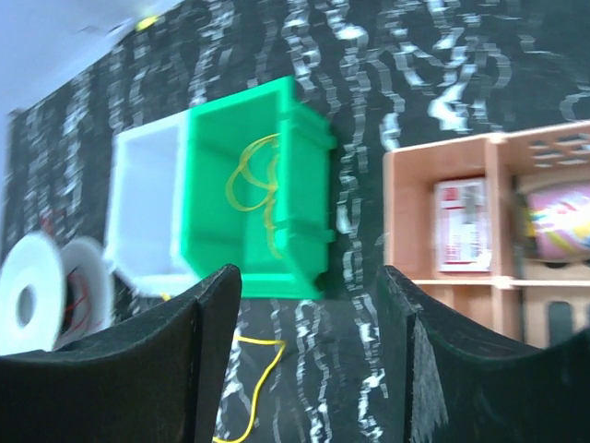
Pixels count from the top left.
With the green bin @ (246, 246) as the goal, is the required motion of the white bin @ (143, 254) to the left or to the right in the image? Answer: Right
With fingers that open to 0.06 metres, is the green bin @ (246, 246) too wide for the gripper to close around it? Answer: Yes
